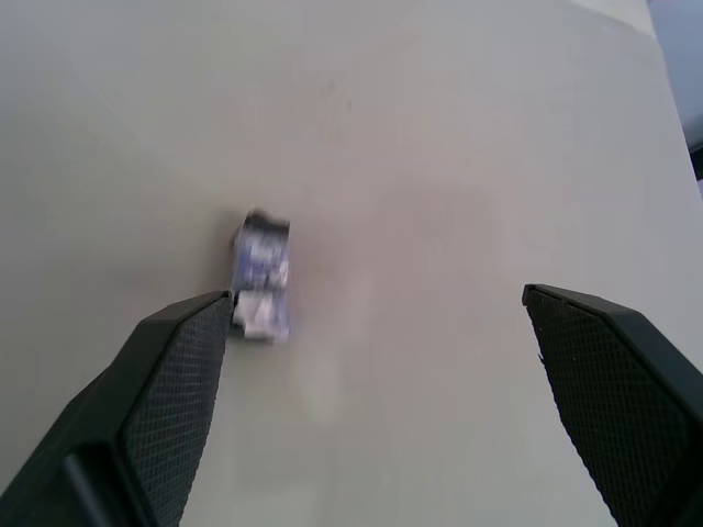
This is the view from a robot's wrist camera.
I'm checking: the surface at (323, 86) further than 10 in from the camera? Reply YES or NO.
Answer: NO
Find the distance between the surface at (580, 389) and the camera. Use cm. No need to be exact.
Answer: 8 cm
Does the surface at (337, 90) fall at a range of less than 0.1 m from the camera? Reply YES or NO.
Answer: NO
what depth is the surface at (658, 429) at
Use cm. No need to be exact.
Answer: 6 cm
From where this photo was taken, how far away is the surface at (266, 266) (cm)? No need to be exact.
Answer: 15 cm
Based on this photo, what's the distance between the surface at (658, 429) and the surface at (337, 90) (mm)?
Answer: 190 mm
